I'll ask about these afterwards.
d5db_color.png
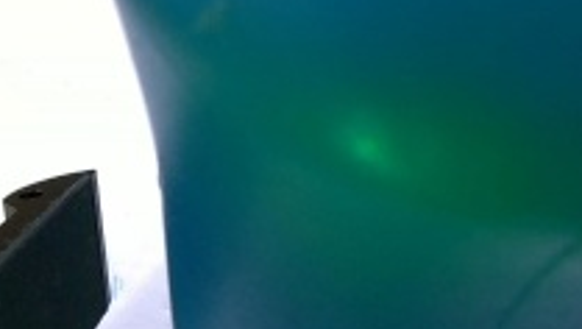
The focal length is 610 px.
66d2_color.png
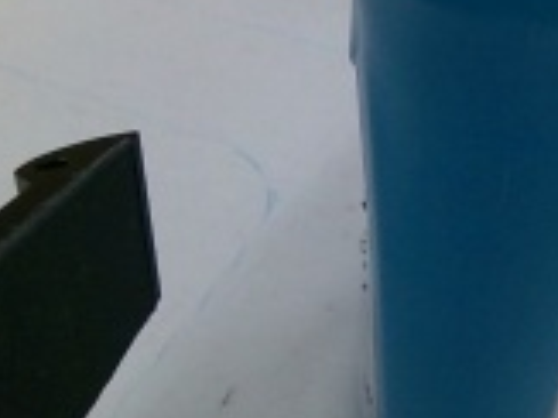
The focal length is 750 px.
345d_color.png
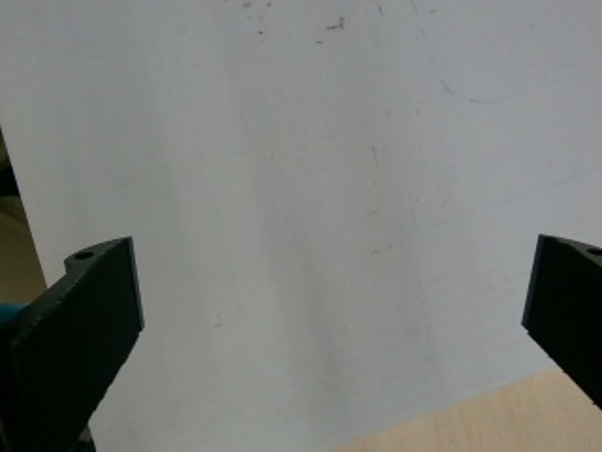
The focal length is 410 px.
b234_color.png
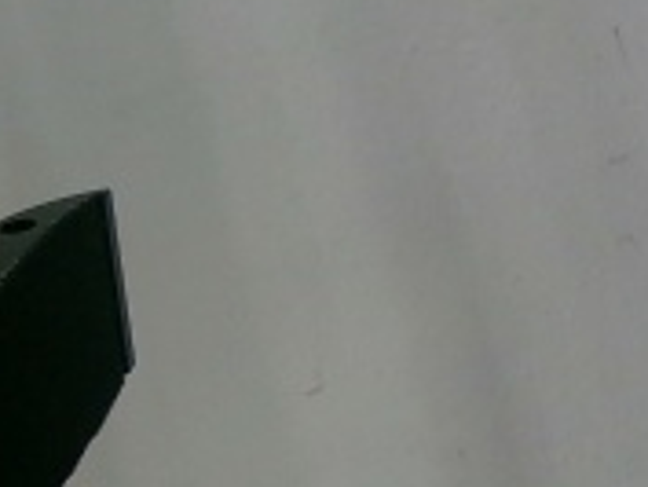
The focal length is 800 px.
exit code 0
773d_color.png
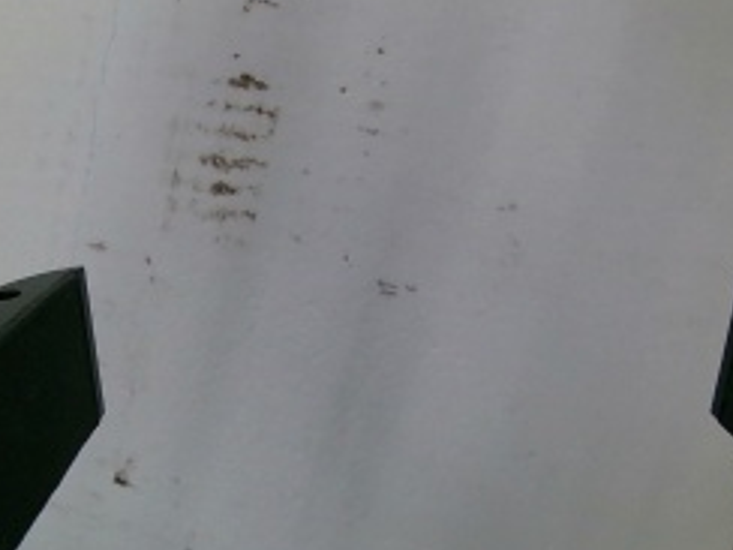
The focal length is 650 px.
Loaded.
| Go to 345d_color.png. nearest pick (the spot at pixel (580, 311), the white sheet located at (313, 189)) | the spot at pixel (580, 311) |
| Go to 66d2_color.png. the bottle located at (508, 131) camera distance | 92 mm |
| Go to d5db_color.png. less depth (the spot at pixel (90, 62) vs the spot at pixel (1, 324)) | the spot at pixel (1, 324) |
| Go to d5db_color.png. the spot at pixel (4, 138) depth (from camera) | 256 mm |
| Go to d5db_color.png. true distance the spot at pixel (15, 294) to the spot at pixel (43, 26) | 279 mm |
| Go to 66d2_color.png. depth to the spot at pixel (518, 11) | 80 mm |
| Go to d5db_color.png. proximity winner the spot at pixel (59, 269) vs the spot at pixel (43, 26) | the spot at pixel (59, 269) |
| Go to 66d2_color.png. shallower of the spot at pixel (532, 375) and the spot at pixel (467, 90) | the spot at pixel (467, 90) |
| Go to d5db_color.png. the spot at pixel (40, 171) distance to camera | 241 mm |
